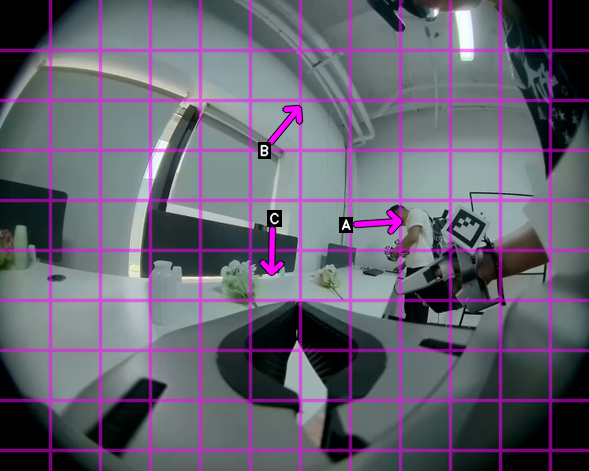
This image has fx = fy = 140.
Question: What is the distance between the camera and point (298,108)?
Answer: approx. 40.7 inches

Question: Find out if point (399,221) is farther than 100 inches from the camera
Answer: no

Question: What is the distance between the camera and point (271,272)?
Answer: approx. 30.3 inches

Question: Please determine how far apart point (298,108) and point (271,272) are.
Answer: approx. 57.0 inches

